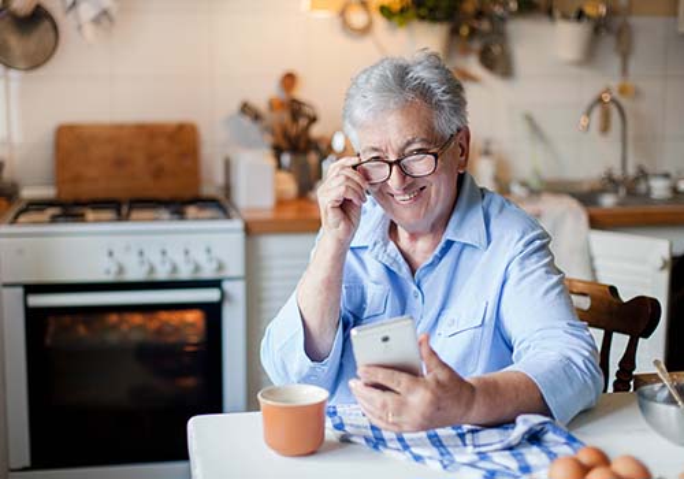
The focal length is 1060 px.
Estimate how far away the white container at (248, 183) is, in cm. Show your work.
Opposite edges: (251, 149), (251, 210)
Physical span ≈ 19.1 cm
Apparent span = 210 - 149 = 61 px
Depth = focal length · physical span / apparent span = 1060 · 19.1 / 61 = 331.9 cm
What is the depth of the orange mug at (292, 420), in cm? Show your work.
Opposite edges: (292, 384), (292, 456)
Physical span ≈ 9.8 cm
Apparent span = 456 - 384 = 72 px
Depth = focal length · physical span / apparent span = 1060 · 9.8 / 72 = 144.3 cm
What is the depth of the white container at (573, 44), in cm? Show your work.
Opposite edges: (573, 20), (573, 64)
Physical span ≈ 15.3 cm
Apparent span = 64 - 20 = 44 px
Depth = focal length · physical span / apparent span = 1060 · 15.3 / 44 = 368.6 cm
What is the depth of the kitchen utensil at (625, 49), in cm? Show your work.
Opposite edges: (623, 0), (626, 98)
Physical span ≈ 35.8 cm
Apparent span = √((626 - 623)² + (98 - 0)²) = 98 px
Depth = focal length · physical span / apparent span = 1060 · 35.8 / 98 = 387.2 cm
